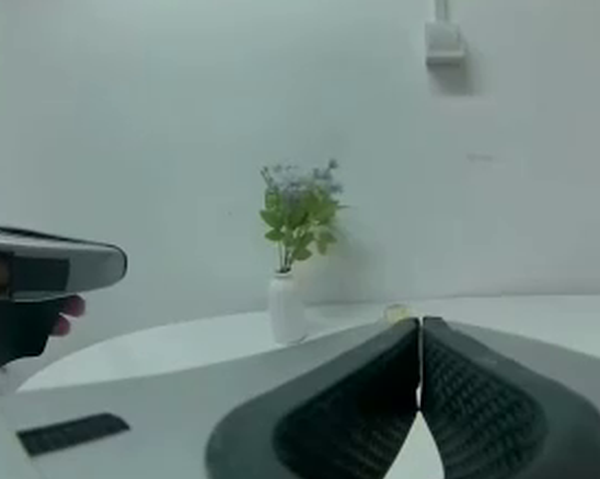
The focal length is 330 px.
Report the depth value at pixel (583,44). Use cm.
About 46.7 cm.

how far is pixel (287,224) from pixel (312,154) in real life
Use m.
About 0.207 m.

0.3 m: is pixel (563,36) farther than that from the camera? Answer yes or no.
Yes.

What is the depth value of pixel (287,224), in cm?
About 58.9 cm.

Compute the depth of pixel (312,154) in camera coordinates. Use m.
About 0.717 m.

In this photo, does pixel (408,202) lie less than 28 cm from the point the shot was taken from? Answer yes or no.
No.

